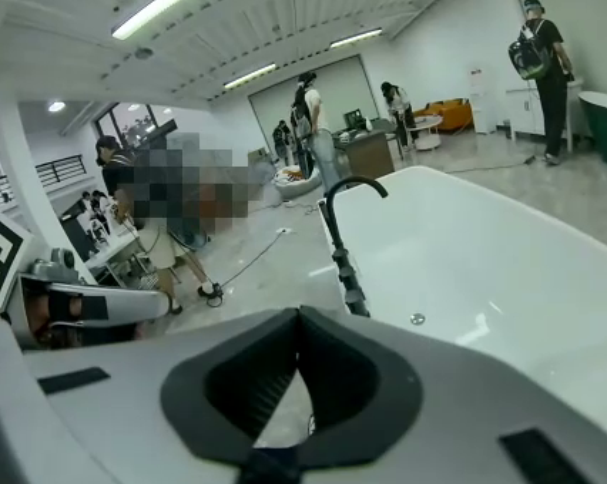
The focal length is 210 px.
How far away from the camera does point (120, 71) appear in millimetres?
1786

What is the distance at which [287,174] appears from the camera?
3.710 m

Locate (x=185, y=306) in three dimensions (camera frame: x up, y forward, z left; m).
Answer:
(-0.653, 1.923, 1.116)

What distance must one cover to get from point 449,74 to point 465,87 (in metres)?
0.478

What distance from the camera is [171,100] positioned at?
348.9cm

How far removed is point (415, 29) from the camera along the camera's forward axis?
9.751 feet

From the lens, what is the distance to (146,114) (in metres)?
4.664

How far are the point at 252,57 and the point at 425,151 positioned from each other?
3.794m

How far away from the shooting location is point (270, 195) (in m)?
4.295

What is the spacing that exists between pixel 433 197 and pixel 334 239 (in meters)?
0.762

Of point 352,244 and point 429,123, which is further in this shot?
point 429,123

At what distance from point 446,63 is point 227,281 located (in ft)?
17.254

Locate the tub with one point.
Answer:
(523, 264)

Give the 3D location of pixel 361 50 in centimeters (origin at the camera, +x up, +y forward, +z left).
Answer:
(473.6, 401.7, -151.1)

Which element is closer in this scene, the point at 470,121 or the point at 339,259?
the point at 339,259

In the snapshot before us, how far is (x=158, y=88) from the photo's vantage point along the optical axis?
289.1 cm

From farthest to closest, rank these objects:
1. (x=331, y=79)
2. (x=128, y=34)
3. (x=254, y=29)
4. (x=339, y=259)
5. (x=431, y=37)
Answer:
1. (x=331, y=79)
2. (x=431, y=37)
3. (x=254, y=29)
4. (x=128, y=34)
5. (x=339, y=259)

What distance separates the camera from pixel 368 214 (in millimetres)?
1320
